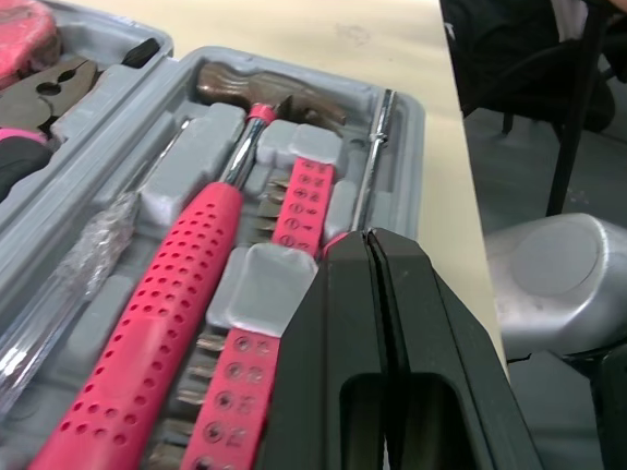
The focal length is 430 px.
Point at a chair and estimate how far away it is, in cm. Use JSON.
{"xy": [576, 110], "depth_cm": 80.1}
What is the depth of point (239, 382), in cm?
11.2
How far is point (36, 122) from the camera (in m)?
0.165
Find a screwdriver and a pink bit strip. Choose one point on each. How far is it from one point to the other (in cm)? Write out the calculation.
Screwdriver: at (85, 264), depth ≈ 13.0 cm
Pink bit strip: at (298, 203), depth ≈ 15.6 cm
Gap in the image plane ≈ 6.6 cm
Depth gap = 15.6 - 13.0 = 2.6 cm
Total distance = √(gap in the image plane² + depth gap²) = √(6.6² + 2.6²) = 7.1 cm
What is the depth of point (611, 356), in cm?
23.1
